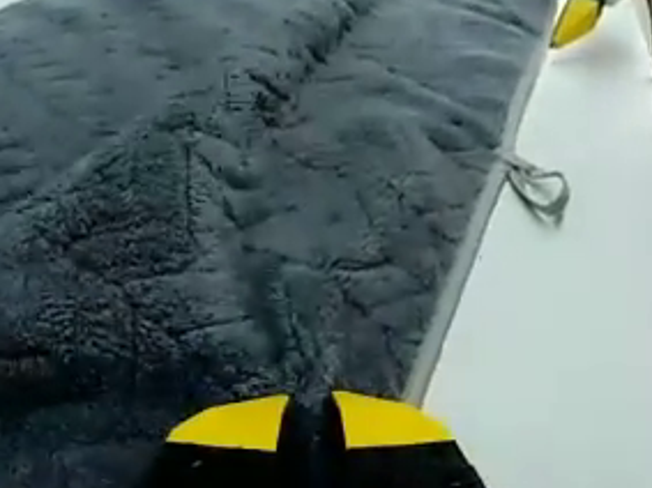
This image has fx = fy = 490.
The direct distance between the surface at x=503, y=288 and the worktop seen at x=572, y=344 works out to three centimetres.
The distance from the camera to the worktop seen at x=572, y=344 comes out to sixteen centimetres.
Relative to the camera, the surface at x=178, y=14 sits at a depth of twenty-five centimetres.
Taking depth into account, the towel seen at x=134, y=183 and the surface at x=558, y=238 are seventeen centimetres apart.
Of the surface at x=558, y=238 and the towel seen at x=134, y=183, the one sitting further away is the surface at x=558, y=238.
The estimated depth of the surface at x=201, y=164 from the camera is eighteen centimetres.
The depth of the surface at x=503, y=288 is seventeen centimetres.
The depth at the surface at x=229, y=88 is twenty-one centimetres.
